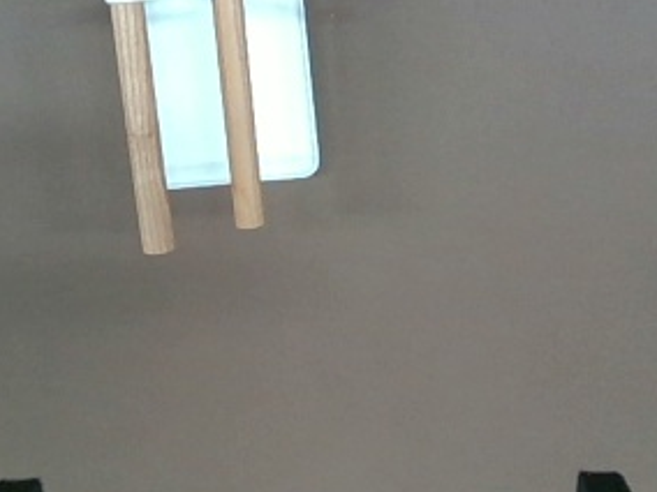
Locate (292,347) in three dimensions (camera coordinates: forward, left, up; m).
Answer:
(0.579, 0.022, -0.063)

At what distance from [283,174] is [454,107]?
0.110 metres

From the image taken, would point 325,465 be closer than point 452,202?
No

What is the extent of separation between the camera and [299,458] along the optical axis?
0.603m

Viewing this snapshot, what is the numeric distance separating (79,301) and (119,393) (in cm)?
6.6

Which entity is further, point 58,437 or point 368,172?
point 58,437

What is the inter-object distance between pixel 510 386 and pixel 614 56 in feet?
0.721

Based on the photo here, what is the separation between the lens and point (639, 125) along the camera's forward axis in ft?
1.739

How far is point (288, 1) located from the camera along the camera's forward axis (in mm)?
508

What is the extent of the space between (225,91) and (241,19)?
3.5cm

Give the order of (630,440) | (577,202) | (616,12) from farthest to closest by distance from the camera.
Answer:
(630,440) → (577,202) → (616,12)

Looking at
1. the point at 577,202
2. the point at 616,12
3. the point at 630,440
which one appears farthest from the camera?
the point at 630,440

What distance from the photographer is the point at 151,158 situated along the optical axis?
1.354ft

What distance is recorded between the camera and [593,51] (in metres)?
0.518

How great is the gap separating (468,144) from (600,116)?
8.1cm

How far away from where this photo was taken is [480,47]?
20.40 inches

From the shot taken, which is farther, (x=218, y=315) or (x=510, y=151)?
(x=218, y=315)

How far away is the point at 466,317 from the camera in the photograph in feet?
1.873

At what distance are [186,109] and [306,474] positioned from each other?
0.828 ft

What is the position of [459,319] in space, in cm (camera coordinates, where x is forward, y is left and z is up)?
(57.1, -8.3, -4.6)

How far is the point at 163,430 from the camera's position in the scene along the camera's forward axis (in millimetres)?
599

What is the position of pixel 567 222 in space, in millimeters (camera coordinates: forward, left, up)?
(550, -148, 15)

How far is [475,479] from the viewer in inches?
23.83
